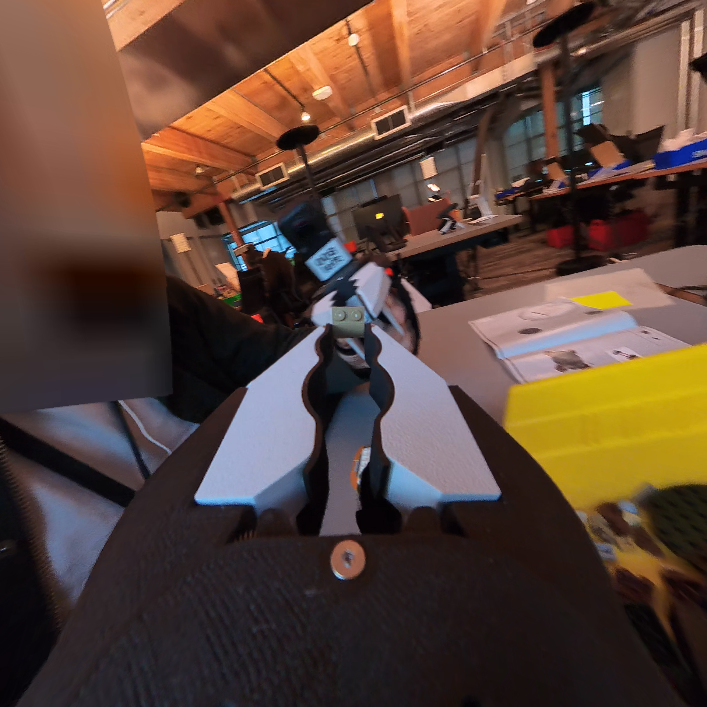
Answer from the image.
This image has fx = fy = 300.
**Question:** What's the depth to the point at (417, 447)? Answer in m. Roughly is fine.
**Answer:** About 0.07 m from the camera.

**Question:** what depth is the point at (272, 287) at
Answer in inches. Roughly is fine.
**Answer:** Roughly 125 in from the viewpoint.

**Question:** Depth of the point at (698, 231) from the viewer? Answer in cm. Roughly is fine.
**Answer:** It's 223 cm away.

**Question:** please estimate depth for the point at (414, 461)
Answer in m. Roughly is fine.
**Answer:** I'd say 0.07 m.

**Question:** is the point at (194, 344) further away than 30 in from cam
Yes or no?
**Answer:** No

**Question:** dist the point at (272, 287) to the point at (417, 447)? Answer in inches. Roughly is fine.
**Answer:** They're about 131 in apart.

